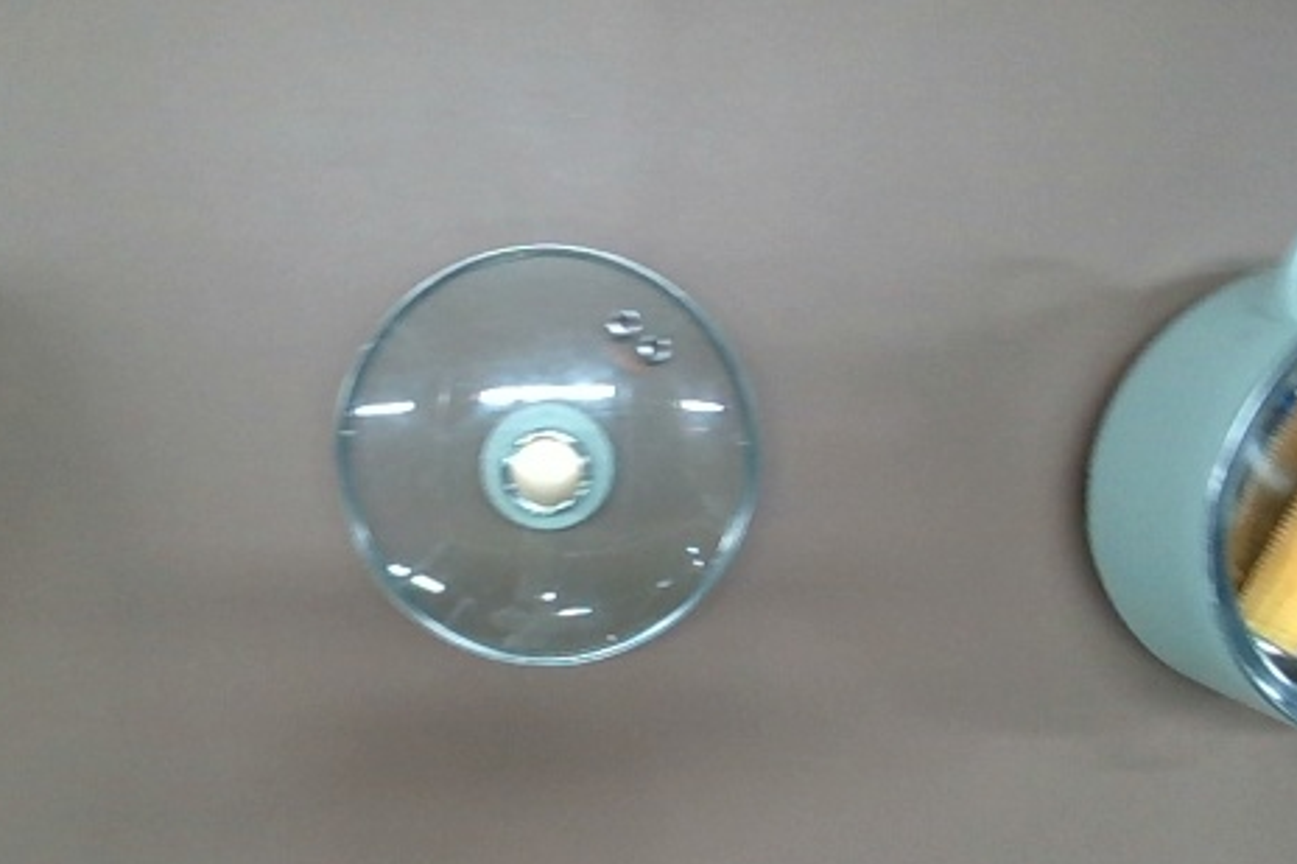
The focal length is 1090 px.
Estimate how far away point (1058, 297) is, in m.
0.606
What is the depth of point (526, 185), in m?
0.590
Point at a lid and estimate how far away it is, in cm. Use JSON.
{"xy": [459, 563], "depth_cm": 63.1}
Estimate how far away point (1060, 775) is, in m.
0.663
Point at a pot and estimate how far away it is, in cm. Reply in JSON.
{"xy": [1175, 504], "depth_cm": 52.9}
